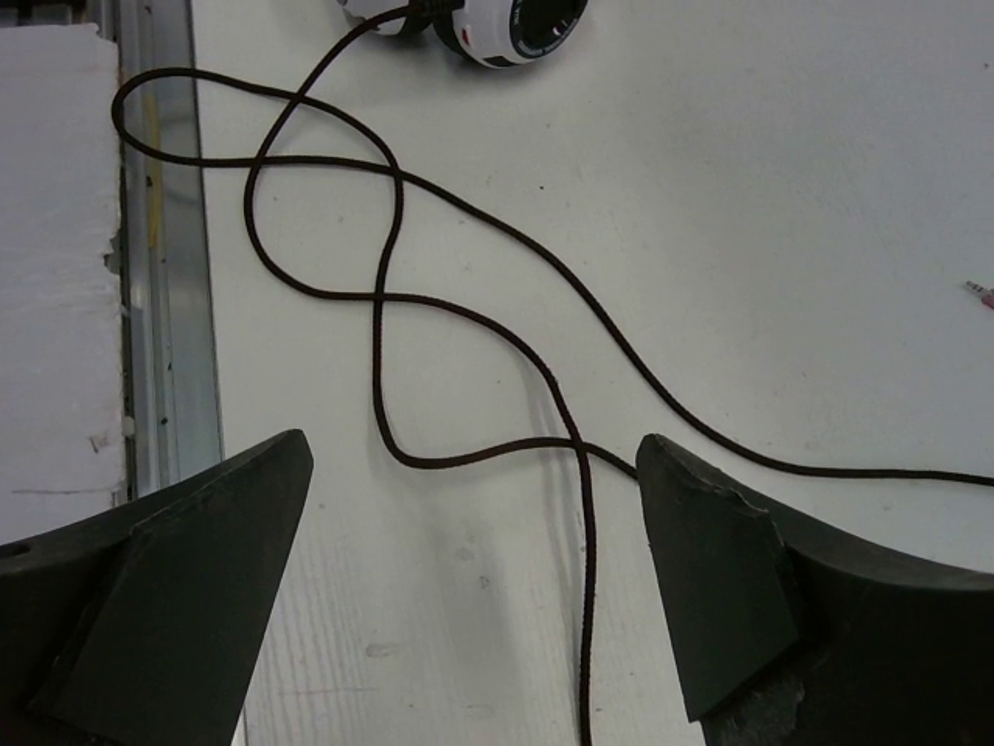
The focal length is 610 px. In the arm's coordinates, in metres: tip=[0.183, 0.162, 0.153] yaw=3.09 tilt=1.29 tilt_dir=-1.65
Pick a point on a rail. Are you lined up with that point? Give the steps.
Rail: pixel (156, 233)
Going straight down, the gripper lands at: (444, 535)
Error right in the image ≈ -0.159 m
Error up in the image ≈ 0.151 m
Image right, in the arm's axes = (cos(yaw), sin(yaw)) = (cos(3.09), sin(3.09)) = (-0.999, 0.052)
Image up, in the arm's axes = (-sin(yaw), cos(yaw)) = (-0.052, -0.999)
Move = error right × image right + error up × image up = -0.159 × (-0.999, 0.052) + 0.151 × (-0.052, -0.999) = (0.151, -0.159) m
Target = tip + move = (0.183, 0.162) + (0.151, -0.159) = (0.334, 0.003) m
Distance to move = √(0.151² + (-0.159)²) = 0.219 m
Lined up (within 0.02 m)? 0.219 ≥ 0.02, so no
